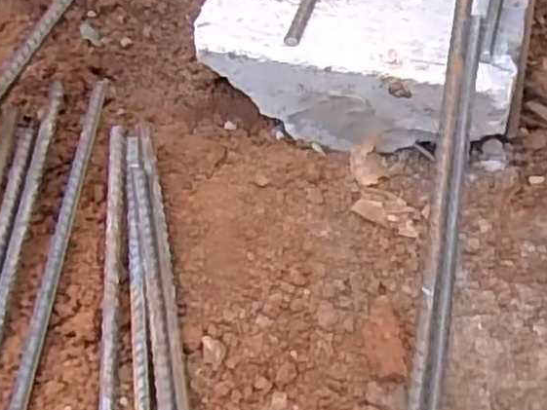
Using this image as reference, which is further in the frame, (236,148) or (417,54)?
(236,148)

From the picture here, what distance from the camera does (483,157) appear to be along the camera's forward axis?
0.563 m

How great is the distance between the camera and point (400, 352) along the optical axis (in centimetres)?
46.1

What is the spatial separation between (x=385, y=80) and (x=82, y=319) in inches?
10.20

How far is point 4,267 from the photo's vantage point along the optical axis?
1.587 feet

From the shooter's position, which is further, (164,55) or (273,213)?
(164,55)

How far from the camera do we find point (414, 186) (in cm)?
55.8

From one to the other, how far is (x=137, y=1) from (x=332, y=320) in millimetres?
369

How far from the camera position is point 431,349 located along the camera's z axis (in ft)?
1.110

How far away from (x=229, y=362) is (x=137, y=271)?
8.3cm

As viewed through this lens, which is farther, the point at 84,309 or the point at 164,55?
the point at 164,55

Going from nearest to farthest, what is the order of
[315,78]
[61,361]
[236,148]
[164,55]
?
[61,361], [315,78], [236,148], [164,55]

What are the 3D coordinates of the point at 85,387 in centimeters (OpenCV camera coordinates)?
(-11.4, 11.0, 45.8)

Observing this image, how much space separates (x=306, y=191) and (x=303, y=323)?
0.103m

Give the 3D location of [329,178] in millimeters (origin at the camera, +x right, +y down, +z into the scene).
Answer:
(43, -21, 553)

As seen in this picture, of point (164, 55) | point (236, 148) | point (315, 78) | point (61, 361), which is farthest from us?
point (164, 55)

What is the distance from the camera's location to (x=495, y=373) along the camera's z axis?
0.497 metres

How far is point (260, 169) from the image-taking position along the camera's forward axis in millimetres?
551

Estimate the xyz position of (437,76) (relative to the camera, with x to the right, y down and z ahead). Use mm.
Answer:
(114, -89, 489)

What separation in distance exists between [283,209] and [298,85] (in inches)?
3.68

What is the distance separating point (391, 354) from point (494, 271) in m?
0.116

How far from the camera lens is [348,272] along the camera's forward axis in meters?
0.515

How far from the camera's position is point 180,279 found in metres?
0.495
